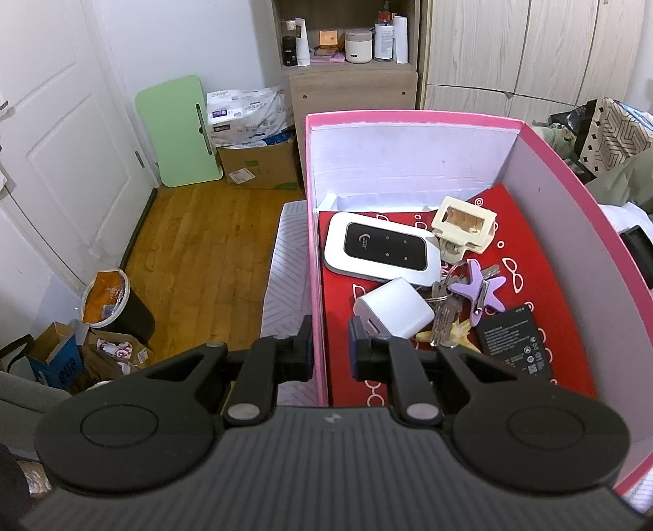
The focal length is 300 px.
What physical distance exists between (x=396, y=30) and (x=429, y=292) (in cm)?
101.2

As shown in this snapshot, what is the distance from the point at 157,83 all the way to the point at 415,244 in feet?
4.869

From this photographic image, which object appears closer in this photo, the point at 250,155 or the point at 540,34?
the point at 540,34

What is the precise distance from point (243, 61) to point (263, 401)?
4.653 feet

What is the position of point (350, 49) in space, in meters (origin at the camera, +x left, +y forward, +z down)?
(-0.067, 0.890, -0.707)

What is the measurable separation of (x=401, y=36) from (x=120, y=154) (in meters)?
1.329

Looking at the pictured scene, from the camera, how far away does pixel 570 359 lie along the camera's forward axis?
160mm

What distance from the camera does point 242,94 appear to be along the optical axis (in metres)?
1.087

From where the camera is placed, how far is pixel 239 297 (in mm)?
1057

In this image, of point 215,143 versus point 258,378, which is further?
point 215,143

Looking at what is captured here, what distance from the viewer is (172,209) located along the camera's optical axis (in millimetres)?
1393

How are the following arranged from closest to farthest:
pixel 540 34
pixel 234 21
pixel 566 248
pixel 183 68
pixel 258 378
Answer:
pixel 258 378, pixel 566 248, pixel 540 34, pixel 234 21, pixel 183 68

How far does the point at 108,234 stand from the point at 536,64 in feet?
6.193

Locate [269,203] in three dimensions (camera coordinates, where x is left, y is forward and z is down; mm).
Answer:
(285, 1364, -224)

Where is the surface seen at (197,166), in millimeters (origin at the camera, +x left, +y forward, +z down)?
(697, 1433, -443)

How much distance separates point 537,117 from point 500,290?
1.204 m

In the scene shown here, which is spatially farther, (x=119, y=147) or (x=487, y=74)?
(x=119, y=147)

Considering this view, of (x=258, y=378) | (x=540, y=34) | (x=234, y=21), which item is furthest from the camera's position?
(x=234, y=21)

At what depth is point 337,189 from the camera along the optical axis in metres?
0.279

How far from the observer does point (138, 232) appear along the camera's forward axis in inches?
50.85

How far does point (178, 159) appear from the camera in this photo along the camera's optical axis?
1.390m

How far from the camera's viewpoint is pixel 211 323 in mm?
998

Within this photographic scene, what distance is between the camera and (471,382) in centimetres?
6.6
